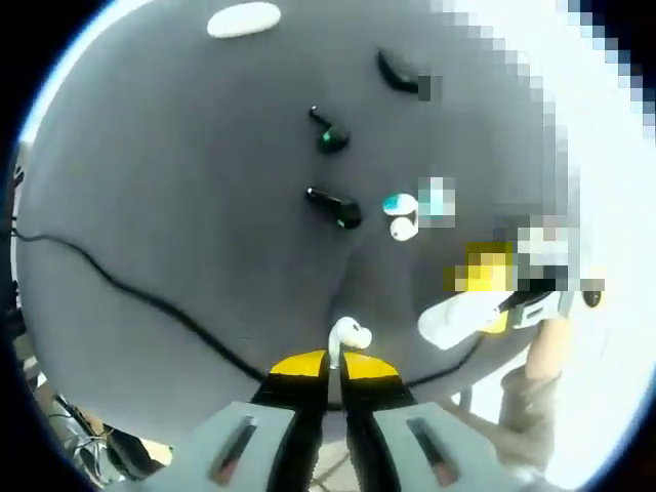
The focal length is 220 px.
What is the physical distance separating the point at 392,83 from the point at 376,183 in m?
0.091

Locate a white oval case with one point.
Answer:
(244,18)

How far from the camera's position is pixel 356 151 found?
11.7cm

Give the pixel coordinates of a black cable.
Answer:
[133,293]

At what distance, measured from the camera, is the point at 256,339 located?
0.104 meters

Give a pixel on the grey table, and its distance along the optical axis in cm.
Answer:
(186, 185), 9.3 cm

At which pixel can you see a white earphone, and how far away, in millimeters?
(351, 332), 112 millimeters

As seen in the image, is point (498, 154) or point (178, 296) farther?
point (498, 154)

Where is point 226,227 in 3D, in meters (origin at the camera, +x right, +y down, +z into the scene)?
(-0.055, -0.013, 0.100)

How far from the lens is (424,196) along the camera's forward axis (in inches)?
5.07

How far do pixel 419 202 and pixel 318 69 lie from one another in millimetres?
115

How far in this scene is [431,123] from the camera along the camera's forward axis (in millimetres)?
131

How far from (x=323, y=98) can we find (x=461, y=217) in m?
0.125

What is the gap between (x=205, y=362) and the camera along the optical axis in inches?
3.80

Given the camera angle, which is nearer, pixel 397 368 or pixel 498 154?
pixel 397 368

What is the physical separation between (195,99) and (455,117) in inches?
7.90

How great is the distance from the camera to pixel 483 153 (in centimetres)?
14.7

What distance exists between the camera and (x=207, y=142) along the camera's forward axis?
0.095 metres

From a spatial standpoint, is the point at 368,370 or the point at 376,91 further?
the point at 376,91

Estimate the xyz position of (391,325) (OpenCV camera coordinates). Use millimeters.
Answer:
(35, 44, 124)

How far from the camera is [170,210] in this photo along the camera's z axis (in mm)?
91
